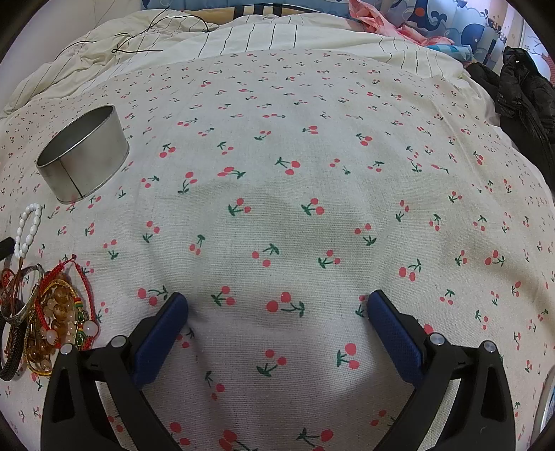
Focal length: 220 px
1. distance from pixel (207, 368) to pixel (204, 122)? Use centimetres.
~18.8 centimetres
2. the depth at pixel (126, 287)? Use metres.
Close to 0.097 metres.
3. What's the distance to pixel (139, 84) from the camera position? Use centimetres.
I'd say 26.2 centimetres.
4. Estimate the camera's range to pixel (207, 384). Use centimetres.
About 7.1 centimetres from the camera.
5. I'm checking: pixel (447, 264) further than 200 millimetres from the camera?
No
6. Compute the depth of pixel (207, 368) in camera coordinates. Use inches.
That's 3.0 inches.
